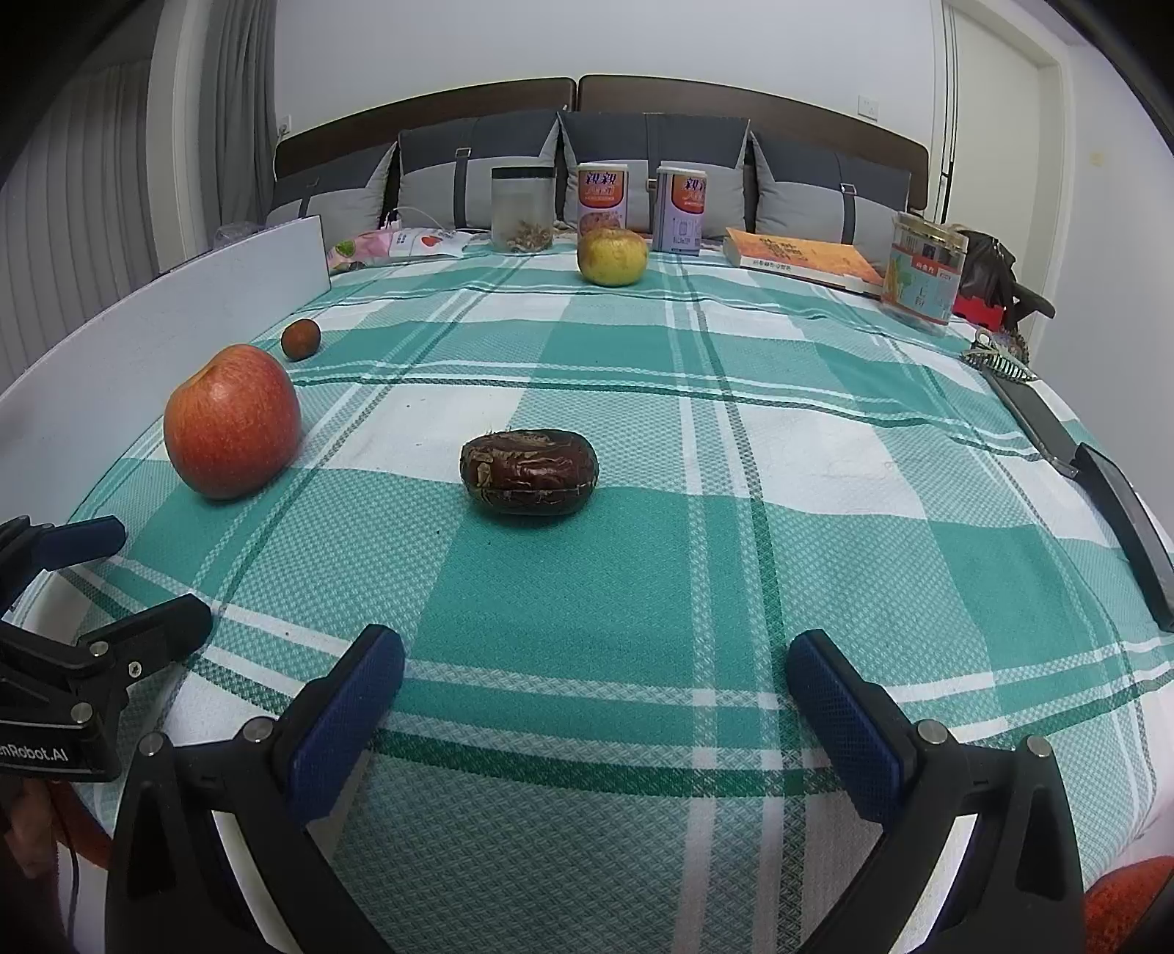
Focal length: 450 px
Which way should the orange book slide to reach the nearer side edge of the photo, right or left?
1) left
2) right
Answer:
2
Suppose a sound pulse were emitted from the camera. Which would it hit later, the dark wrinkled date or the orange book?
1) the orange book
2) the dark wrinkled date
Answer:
1
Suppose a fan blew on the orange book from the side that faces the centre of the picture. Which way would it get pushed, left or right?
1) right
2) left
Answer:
1
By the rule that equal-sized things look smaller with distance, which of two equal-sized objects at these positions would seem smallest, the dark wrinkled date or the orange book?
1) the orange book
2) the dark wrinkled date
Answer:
1
